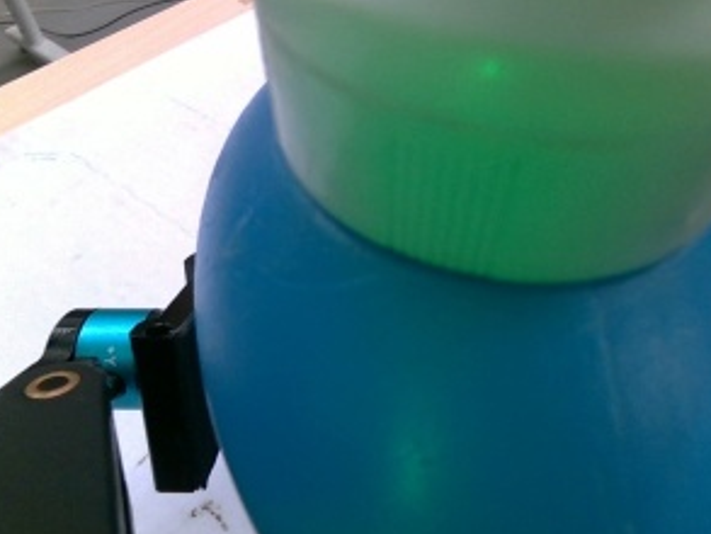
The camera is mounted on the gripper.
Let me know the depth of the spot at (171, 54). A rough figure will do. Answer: 385 millimetres.
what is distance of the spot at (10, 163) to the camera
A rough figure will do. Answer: 309 millimetres.
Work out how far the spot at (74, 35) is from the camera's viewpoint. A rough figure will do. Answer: 1594 millimetres.
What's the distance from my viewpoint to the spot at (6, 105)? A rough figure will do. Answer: 367 millimetres.
